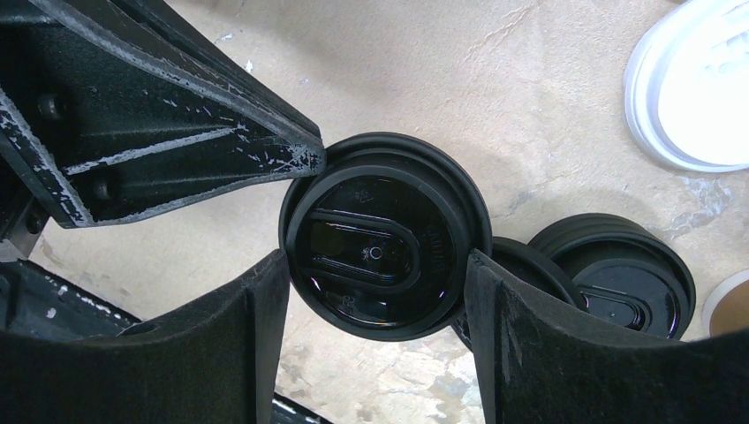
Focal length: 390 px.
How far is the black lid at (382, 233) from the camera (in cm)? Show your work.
Real span ≈ 8.0 cm
Edge pixels: (341, 328), (422, 141)
Span in pixels = √((422 - 341)² + (328 - 141)²) = 204 px
Depth = focal length · real span / span in pixels = 390 · 8.0 / 204 = 15.3 cm
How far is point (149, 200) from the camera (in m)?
0.126
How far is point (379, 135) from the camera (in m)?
0.144
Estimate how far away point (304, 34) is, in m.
0.227
